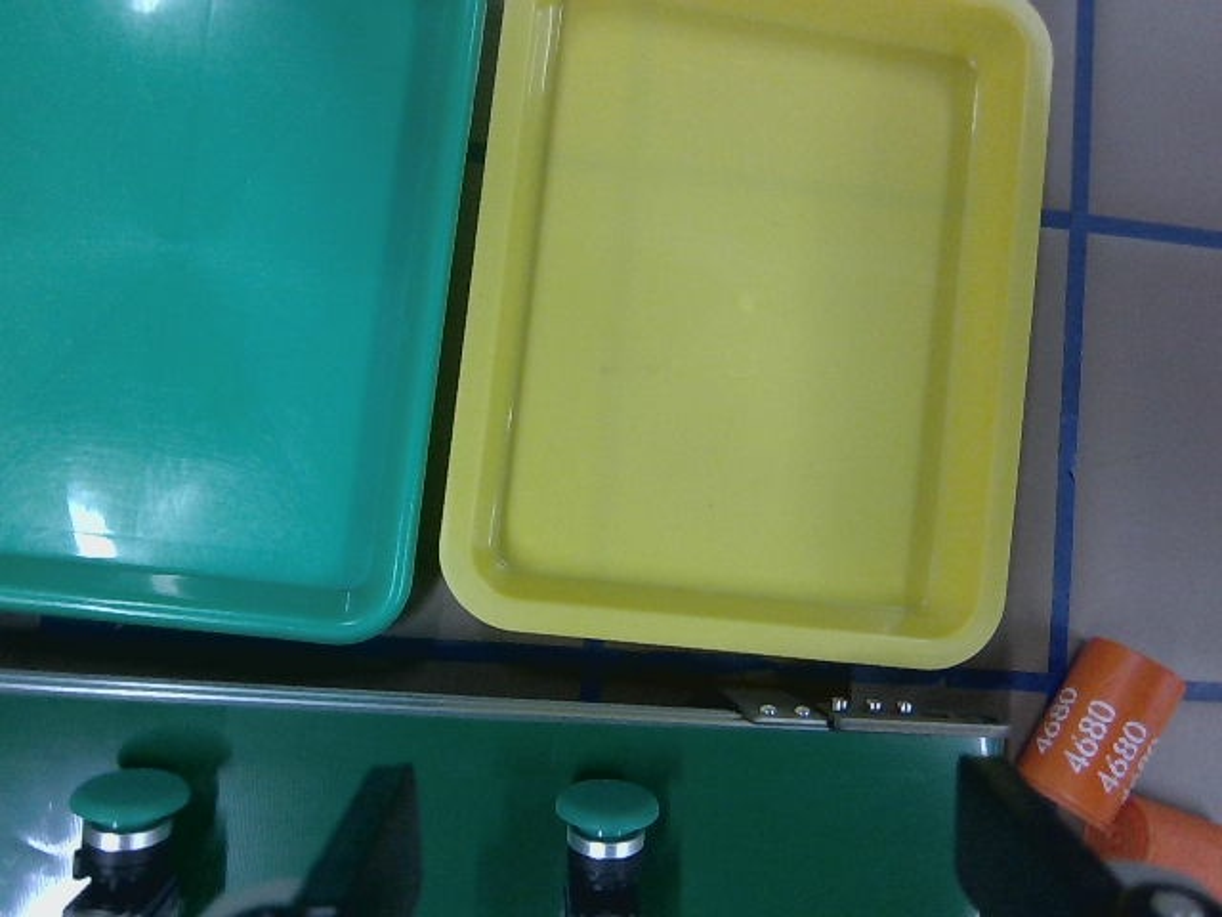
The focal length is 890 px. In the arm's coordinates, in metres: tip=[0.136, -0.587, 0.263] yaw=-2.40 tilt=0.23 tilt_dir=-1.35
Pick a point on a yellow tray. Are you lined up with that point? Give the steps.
Yellow tray: at (739, 419)
Spot straight below the gripper: (582, 638)
Offset right in the image ≈ 0.080 m
Offset up in the image ≈ 0.100 m
Image right, in the arm's axes = (cos(yaw), sin(yaw)) = (cos(-2.40), sin(-2.40)) = (-0.737, -0.675)
Image up, in the arm's axes = (-sin(yaw), cos(yaw)) = (0.675, -0.737)
Move = offset right · image right + offset up · image up = 0.080 · (-0.737, -0.675) + 0.100 · (0.675, -0.737) = (0.009, -0.128) m
Goal = tip + move = (0.136, -0.587) + (0.009, -0.128) = (0.145, -0.715) m
Length of the move = √(0.009² + (-0.128)²) = 0.128 m
Lined up (within 0.02 m)? 0.128 ≥ 0.02, so no
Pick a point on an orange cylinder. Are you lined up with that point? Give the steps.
Orange cylinder: at (1089, 749)
Spot straight below the gripper: (582, 638)
Offset right in the image ≈ 0.238 m
Offset up in the image ≈ -0.059 m
Image right, in the arm's axes = (cos(yaw), sin(yaw)) = (cos(-2.40), sin(-2.40)) = (-0.737, -0.675)
Image up, in the arm's axes = (-sin(yaw), cos(yaw)) = (0.675, -0.737)
Move = offset right · image right + offset up · image up = 0.238 · (-0.737, -0.675) + (-0.059) · (0.675, -0.737) = (-0.215, -0.117) m
Goal = tip + move = (0.136, -0.587) + (-0.215, -0.117) = (-0.079, -0.704) m
Length of the move = √((-0.215)² + (-0.117)²) = 0.245 m
Lined up (within 0.02 m)? 0.245 ≥ 0.02, so no
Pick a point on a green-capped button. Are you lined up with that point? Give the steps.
Green-capped button: at (121, 801)
Spot straight below the gripper: (582, 638)
Offset right in the image ≈ -0.173 m
Offset up in the image ≈ -0.049 m
Image right, in the arm's axes = (cos(yaw), sin(yaw)) = (cos(-2.40), sin(-2.40)) = (-0.737, -0.675)
Image up, in the arm's axes = (-sin(yaw), cos(yaw)) = (0.675, -0.737)
Move = offset right · image right + offset up · image up = -0.173 · (-0.737, -0.675) + (-0.049) · (0.675, -0.737) = (0.094, 0.153) m
Goal = tip + move = (0.136, -0.587) + (0.094, 0.153) = (0.230, -0.434) m
Length of the move = √(0.094² + 0.153²) = 0.180 m
Lined up (within 0.02 m)? 0.180 ≥ 0.02, so no
